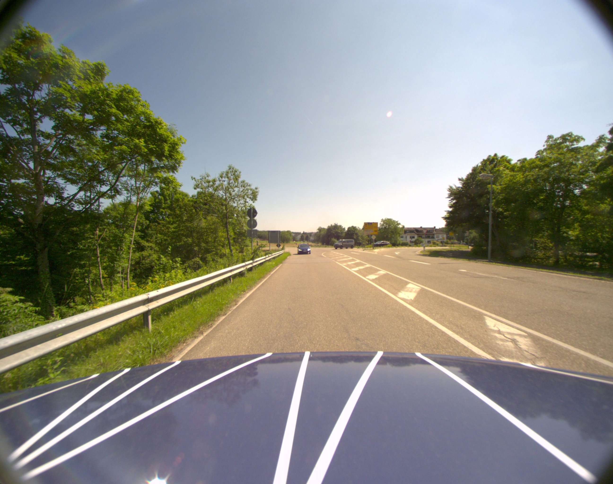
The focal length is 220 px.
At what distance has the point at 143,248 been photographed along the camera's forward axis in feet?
105

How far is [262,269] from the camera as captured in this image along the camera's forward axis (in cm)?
1247

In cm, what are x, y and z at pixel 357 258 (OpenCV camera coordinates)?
(464, 134, 1995)

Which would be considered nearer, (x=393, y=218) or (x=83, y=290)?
(x=83, y=290)

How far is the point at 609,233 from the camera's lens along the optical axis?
14.0m

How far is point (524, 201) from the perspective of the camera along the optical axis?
52.7ft

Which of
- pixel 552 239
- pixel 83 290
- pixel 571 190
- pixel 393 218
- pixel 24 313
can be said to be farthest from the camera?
pixel 393 218

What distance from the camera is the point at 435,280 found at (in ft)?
28.4

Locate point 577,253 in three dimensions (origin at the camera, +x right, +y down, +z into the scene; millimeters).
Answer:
(21391, 709, 17093)

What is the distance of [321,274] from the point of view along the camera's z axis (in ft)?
36.7

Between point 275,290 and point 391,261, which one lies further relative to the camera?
point 391,261

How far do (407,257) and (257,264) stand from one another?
1577cm

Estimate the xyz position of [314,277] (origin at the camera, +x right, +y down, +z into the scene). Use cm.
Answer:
(33, 157, 1021)

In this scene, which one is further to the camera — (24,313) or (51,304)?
(51,304)

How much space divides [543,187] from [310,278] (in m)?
18.5

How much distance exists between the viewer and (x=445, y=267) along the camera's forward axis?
41.8 feet

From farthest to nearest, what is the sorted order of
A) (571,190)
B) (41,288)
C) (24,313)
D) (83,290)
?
(571,190) > (83,290) > (41,288) > (24,313)

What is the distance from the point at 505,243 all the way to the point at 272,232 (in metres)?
29.7

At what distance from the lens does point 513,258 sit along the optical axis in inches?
820

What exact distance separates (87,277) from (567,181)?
93.9 ft

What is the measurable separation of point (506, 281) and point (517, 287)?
1083mm

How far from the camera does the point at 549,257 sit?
1714cm

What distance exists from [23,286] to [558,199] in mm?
29533
